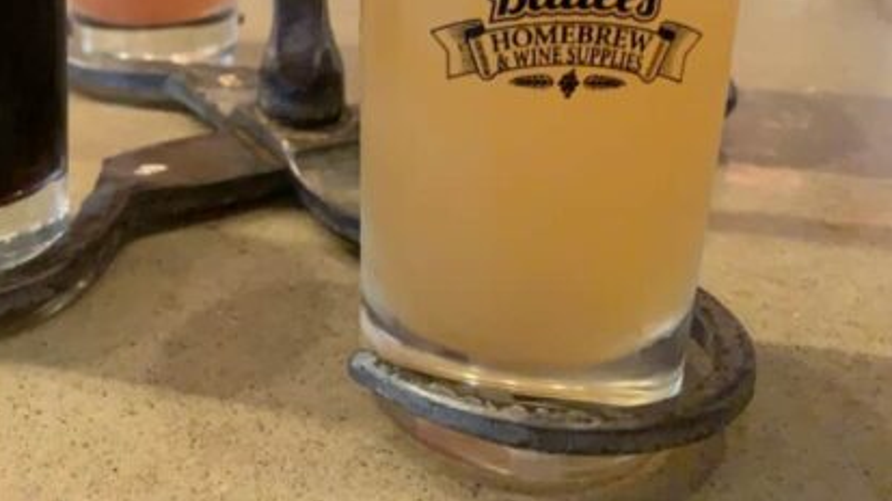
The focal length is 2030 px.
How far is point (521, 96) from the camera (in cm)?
30.4
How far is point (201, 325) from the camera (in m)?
0.363
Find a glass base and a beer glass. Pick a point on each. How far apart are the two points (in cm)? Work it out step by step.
Glass base: at (553, 385), depth ≈ 31.5 cm
Beer glass: at (547, 70), depth ≈ 30.2 cm
Gap across the image ≈ 4.9 cm
Depth gap = 31.5 - 30.2 = 1.3 cm
Total distance = sqrt(gap across the image^2 + depth gap^2) = sqrt(4.9^2 + 1.3^2) = 5.1 cm
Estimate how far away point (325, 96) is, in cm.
42.0
